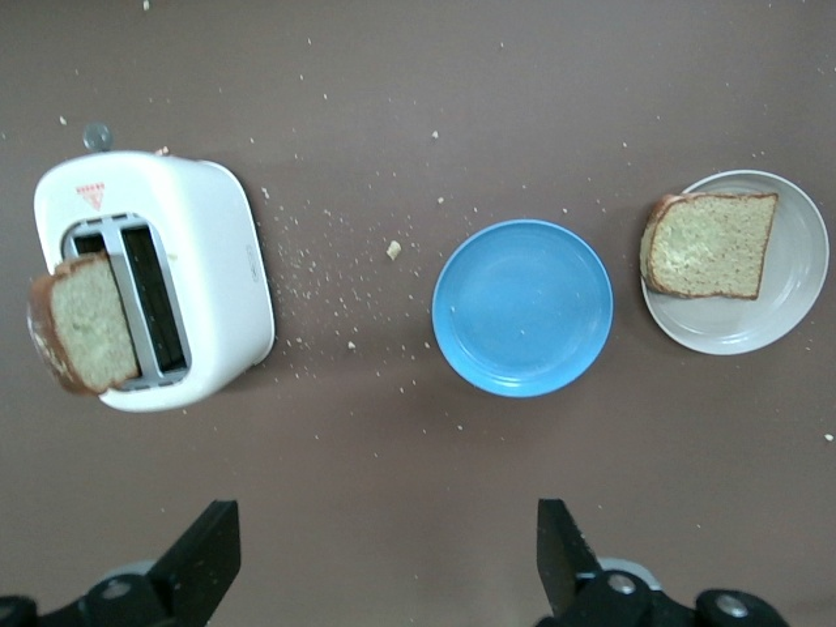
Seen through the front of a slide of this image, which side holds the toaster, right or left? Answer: left
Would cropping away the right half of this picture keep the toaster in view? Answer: yes
